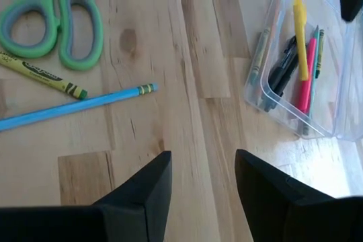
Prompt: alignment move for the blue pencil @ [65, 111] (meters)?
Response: Left 0.10 m, up 0.00 m.

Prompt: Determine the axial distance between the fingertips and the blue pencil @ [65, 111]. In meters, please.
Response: 0.07 m.

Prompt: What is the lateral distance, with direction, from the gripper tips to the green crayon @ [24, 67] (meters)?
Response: Left 0.13 m.

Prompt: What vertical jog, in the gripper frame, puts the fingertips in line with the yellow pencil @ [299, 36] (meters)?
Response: Up 0.06 m.

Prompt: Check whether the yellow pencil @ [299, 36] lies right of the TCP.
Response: Yes.

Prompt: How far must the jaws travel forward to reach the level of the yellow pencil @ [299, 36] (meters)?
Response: 0.22 m.

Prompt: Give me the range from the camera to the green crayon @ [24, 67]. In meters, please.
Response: 0.16 m.

